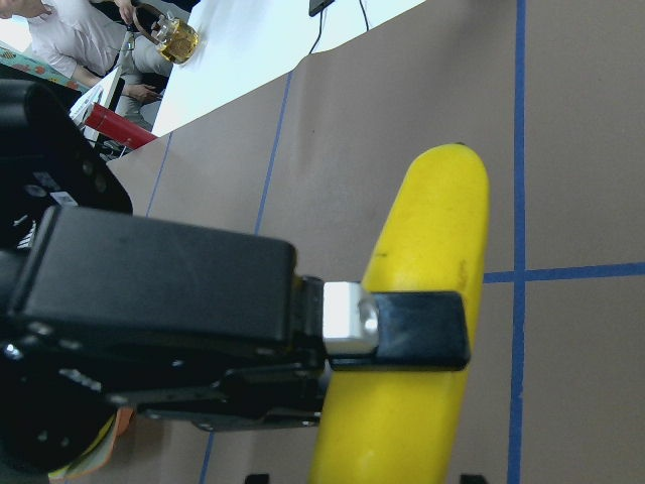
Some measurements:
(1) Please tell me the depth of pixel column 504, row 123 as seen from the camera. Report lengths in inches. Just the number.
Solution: 19.1
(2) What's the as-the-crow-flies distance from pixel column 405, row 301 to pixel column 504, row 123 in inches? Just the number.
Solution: 16.5
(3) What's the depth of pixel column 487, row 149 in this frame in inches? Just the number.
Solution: 19.2
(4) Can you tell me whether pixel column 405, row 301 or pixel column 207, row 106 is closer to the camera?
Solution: pixel column 405, row 301
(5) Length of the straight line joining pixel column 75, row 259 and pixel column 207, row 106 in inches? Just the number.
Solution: 48.5
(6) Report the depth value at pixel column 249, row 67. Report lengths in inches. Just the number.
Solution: 45.9
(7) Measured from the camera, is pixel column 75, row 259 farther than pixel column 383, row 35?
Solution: No
